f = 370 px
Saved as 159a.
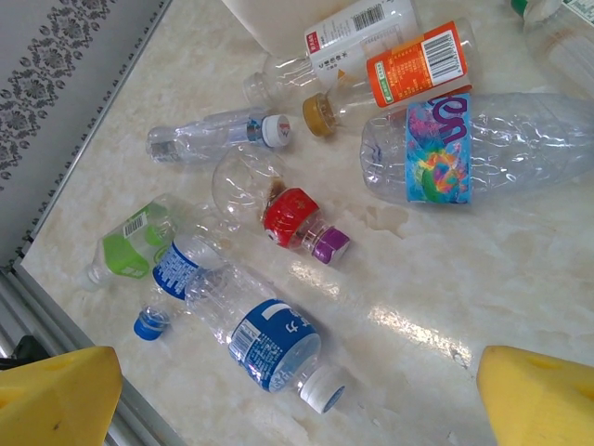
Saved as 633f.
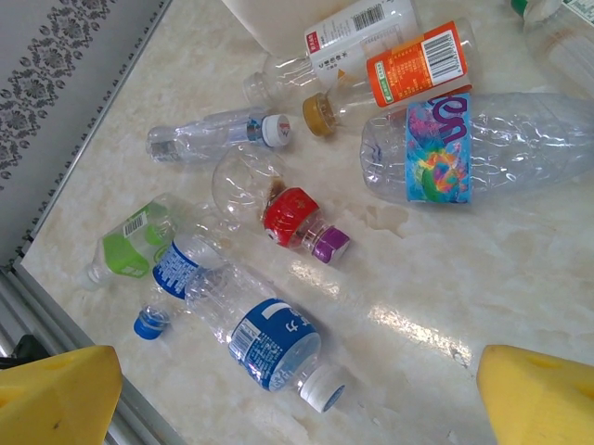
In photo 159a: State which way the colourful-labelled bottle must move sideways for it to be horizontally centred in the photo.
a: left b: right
a
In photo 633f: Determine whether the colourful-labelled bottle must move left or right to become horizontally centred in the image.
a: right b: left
b
